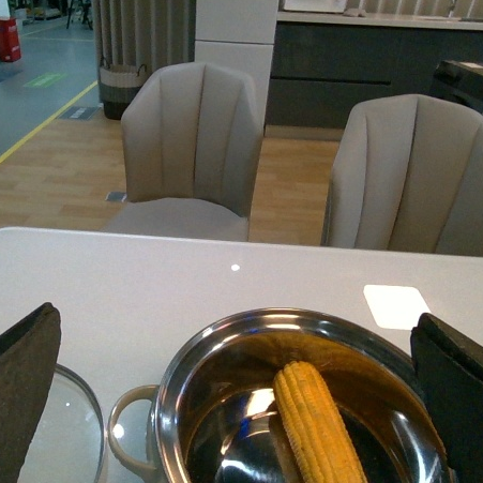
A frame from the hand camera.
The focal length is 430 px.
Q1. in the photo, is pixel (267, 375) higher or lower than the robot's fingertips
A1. In the photo, pixel (267, 375) appears lower than the robot's fingertips.

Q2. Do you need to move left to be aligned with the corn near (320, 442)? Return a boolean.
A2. False

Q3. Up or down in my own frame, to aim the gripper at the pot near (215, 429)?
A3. For pointing at the pot near (215, 429), the required vertical shift in the tool frame is down.

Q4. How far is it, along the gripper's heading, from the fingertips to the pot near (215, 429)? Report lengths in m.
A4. The approach depth from the fingertips to the pot near (215, 429) is about 0.18 meters.

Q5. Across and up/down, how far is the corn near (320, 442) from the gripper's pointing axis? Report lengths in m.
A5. The in-plane displacement from the gripper axis to the corn near (320, 442) amounts to 0.10 meters right and 0.26 meters down.

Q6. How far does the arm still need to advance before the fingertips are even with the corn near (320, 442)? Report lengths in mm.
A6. The remaining forward travel before the fingers are even with the corn near (320, 442) is 145 millimeters.

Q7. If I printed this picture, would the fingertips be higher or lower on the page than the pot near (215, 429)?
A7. The fingertips are higher in the picture.

